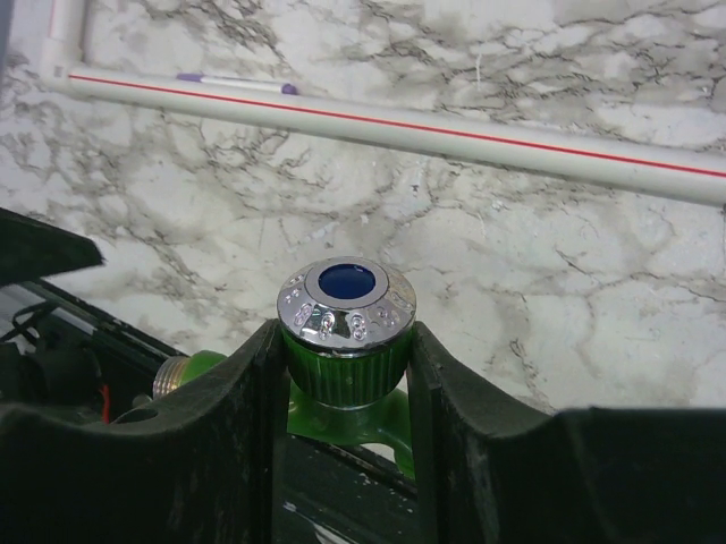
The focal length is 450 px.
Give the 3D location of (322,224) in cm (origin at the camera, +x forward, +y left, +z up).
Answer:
(36.5, 3.6, 4.1)

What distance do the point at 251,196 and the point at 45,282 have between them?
296 mm

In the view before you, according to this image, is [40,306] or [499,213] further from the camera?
[40,306]

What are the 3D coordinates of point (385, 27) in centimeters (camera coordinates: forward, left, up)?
(33.7, -1.4, 18.9)

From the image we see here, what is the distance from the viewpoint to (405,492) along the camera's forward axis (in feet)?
1.157

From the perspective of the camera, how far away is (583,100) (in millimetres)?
290

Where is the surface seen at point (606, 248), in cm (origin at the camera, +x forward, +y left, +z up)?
(28.9, -15.7, 1.7)

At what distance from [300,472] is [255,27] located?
38.7 centimetres

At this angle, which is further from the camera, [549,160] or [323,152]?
[323,152]

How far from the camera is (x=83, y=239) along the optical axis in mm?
201

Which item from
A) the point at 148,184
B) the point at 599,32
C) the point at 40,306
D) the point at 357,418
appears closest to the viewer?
the point at 357,418

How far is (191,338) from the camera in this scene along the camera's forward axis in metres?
0.424

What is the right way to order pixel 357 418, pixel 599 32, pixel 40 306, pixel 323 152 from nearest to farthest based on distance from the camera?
pixel 357 418 → pixel 599 32 → pixel 323 152 → pixel 40 306

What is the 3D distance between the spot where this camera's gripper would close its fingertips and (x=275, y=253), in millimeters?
248

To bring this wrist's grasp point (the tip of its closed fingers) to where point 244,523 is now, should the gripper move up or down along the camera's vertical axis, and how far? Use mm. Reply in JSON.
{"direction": "down", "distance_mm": 27}

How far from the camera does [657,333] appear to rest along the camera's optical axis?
28.1cm

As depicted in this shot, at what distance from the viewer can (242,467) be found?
7.9 cm

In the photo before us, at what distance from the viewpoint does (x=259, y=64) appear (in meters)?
0.379

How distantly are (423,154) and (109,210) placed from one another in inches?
13.12

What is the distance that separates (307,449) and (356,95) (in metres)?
0.297

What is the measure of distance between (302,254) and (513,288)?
17.1 centimetres

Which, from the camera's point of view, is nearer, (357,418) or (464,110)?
(357,418)

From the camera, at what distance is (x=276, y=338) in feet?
0.408

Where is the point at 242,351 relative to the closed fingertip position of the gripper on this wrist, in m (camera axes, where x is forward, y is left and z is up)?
(-0.039, 0.025, 0.000)

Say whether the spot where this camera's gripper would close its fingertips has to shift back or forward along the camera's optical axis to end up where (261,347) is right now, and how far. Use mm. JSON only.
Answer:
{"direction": "back", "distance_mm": 34}

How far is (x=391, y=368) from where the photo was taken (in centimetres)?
12.0

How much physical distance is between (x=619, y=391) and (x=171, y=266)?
39.0 centimetres
